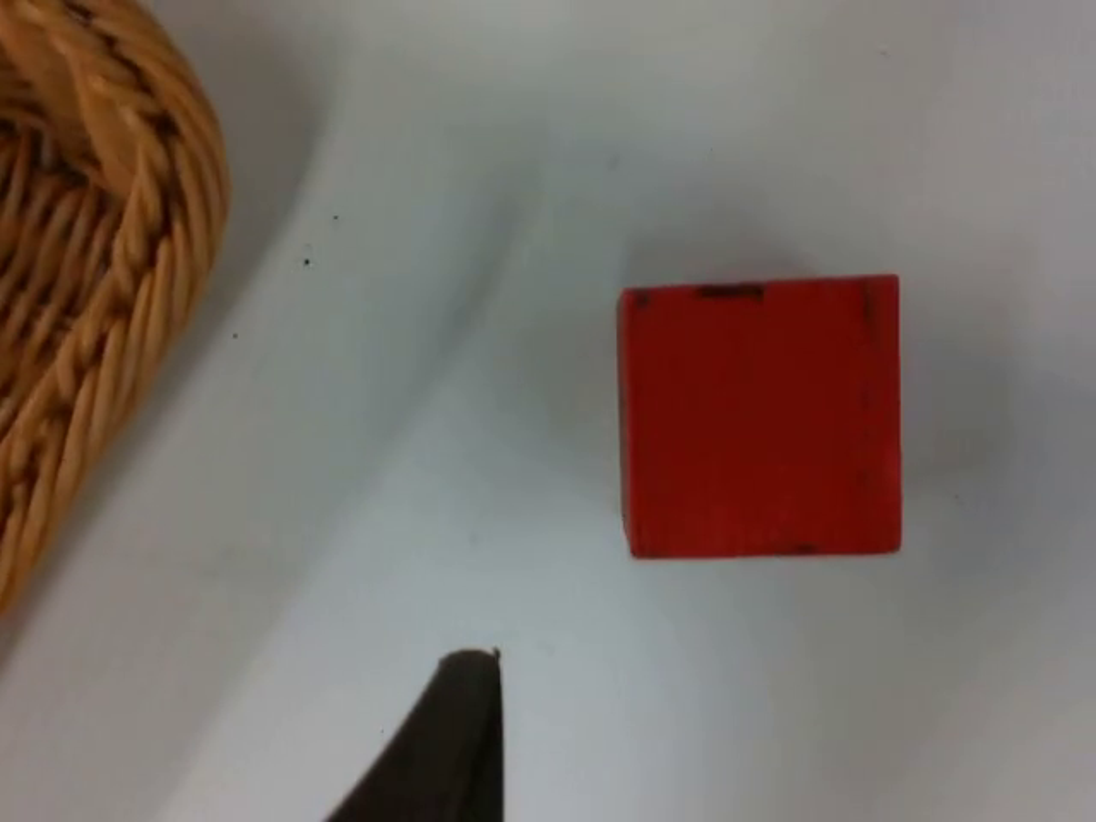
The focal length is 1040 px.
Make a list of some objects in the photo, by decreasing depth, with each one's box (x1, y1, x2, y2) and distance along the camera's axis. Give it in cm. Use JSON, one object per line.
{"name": "brown wicker basket", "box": [0, 0, 228, 610], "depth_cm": 21.5}
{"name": "red cube", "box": [618, 276, 901, 558], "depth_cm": 19.0}

